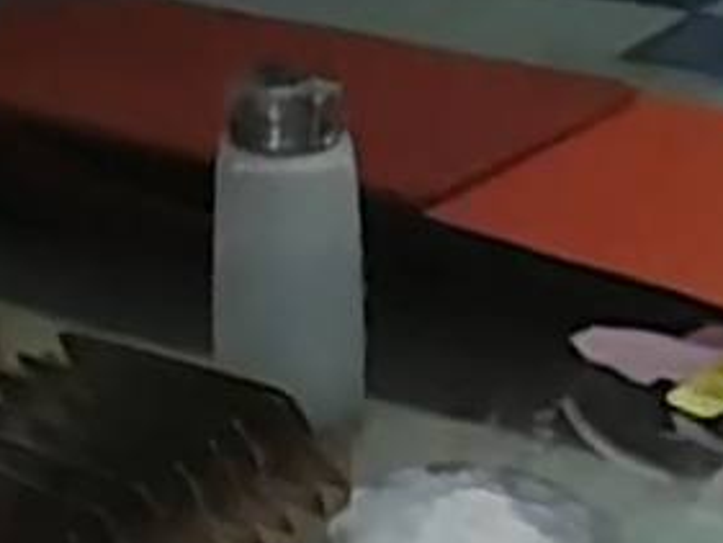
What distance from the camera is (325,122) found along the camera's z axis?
2.184 feet

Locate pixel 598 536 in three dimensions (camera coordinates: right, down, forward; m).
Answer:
(0.078, 0.087, 0.617)

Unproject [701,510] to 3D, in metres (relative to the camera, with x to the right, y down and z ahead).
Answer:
(0.115, 0.081, 0.633)

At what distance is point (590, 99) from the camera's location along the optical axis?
1.010 metres

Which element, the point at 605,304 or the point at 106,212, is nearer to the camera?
the point at 605,304

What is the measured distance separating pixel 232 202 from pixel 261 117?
0.103ft

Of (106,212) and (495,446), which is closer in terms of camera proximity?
(495,446)

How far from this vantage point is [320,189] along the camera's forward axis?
25.72 inches

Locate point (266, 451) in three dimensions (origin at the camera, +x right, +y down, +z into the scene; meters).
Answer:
(-0.026, 0.050, 0.525)

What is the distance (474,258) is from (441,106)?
323 mm

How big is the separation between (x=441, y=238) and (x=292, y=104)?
12.3 centimetres

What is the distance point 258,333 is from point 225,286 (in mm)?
22

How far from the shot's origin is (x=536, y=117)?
1044mm

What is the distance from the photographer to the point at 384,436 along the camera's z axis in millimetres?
685

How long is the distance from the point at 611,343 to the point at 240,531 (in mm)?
269

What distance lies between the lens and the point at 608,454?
0.682 metres

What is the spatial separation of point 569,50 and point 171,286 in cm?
48.5

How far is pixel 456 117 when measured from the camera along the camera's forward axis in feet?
3.512

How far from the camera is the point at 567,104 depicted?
1.026 meters

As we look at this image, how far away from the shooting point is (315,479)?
54.8 cm
